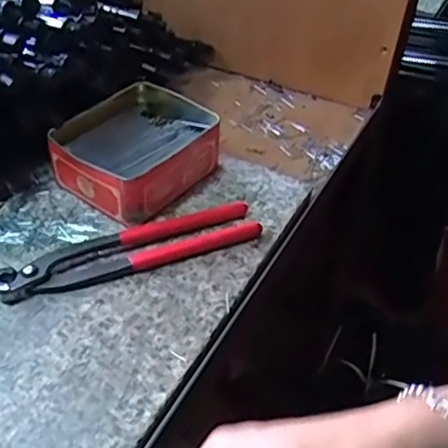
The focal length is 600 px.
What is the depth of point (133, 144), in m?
0.480
